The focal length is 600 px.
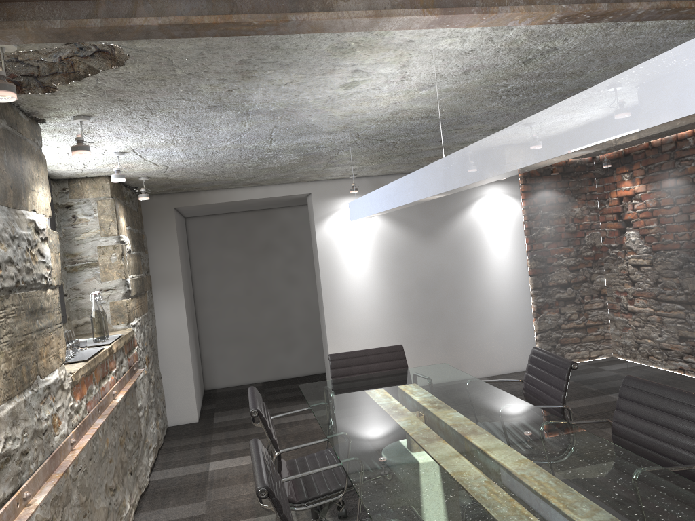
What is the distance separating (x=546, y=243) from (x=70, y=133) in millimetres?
4434

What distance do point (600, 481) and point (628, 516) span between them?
23cm

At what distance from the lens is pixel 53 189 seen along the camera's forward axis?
13.2ft

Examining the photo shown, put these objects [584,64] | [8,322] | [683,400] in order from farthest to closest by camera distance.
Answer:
[584,64] → [683,400] → [8,322]

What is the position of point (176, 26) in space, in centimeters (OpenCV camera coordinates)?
(-42, -57, 148)

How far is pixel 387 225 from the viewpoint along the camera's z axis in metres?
5.97

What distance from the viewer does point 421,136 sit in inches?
155

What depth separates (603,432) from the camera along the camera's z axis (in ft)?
13.8

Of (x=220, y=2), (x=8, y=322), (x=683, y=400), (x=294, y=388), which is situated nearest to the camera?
(x=220, y=2)

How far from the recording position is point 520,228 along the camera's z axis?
6247 millimetres

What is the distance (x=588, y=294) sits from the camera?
525 centimetres

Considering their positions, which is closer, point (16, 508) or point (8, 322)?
point (16, 508)

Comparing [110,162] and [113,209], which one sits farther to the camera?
[113,209]

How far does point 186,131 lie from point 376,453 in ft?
6.06

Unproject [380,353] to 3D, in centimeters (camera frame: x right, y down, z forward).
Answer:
(20, 58, 372)

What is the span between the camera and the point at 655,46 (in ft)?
7.96

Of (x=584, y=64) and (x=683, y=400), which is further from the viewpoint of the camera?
(x=584, y=64)

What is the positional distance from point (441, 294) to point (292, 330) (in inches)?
78.6

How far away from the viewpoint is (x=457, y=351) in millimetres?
6117

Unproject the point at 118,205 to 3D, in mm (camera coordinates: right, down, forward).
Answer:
(-1631, -389, 4286)

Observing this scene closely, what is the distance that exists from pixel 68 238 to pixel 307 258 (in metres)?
3.39

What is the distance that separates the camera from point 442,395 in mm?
2930

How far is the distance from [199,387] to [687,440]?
5.00 metres
